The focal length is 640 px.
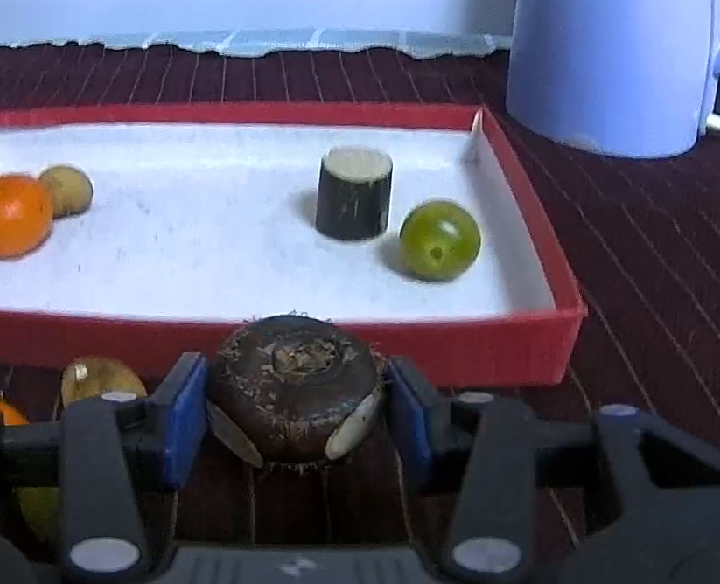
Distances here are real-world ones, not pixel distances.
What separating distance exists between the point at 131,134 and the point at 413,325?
237 millimetres

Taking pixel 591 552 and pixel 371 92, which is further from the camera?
pixel 371 92

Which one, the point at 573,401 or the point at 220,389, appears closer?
the point at 220,389

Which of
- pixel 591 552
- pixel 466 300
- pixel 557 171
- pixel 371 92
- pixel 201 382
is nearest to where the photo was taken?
pixel 591 552

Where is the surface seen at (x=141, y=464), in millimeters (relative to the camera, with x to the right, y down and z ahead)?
(-32, 26, 91)

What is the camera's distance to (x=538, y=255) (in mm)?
258

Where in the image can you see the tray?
(547, 329)

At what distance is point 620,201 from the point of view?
13.35 inches

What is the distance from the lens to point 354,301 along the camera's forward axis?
266 mm

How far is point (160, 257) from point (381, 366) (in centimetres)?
18.3

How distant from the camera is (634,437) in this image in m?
0.083

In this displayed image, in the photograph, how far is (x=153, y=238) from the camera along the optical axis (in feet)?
0.988

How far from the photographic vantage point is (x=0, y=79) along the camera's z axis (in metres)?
0.515

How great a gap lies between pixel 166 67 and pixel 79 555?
0.538 metres

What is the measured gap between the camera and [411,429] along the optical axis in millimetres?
108

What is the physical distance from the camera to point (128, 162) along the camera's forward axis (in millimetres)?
363

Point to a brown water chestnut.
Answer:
(297, 394)

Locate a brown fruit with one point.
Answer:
(101, 381)

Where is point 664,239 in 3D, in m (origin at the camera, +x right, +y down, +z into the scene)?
(0.156, -0.023, 0.308)

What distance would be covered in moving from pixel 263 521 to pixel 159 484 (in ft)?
0.312
